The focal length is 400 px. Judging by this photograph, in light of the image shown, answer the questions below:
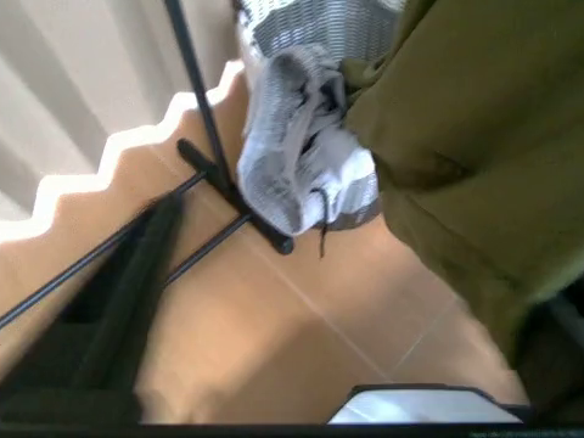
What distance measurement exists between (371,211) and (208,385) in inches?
17.90

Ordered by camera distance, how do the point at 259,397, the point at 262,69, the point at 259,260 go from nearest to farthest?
the point at 262,69
the point at 259,397
the point at 259,260

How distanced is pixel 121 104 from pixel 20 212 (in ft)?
1.06

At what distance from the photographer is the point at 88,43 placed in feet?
2.44

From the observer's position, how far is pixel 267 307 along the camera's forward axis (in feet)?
2.60

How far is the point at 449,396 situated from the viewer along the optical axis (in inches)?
18.61

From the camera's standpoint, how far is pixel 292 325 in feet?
2.55

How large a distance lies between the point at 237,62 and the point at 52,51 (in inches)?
17.68

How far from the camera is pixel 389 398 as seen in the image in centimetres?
46.4

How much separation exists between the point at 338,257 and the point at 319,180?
407 mm

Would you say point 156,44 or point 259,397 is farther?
point 156,44

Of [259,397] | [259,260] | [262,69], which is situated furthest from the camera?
[259,260]

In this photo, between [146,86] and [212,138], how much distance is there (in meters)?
0.28

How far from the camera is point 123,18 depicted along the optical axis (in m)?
0.75

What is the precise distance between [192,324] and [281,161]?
18.20 inches

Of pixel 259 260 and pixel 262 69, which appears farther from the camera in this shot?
pixel 259 260

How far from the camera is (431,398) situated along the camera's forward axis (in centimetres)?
46.9

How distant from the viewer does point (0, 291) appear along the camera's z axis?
836mm

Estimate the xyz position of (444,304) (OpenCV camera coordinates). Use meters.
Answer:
(0.302, 0.171, 0.799)

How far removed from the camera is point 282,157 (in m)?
0.45

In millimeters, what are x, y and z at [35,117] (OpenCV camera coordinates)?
(-490, -194, 756)

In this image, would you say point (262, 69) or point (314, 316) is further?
point (314, 316)

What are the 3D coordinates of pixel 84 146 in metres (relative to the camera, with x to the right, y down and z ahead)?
(-0.461, -0.161, 0.880)
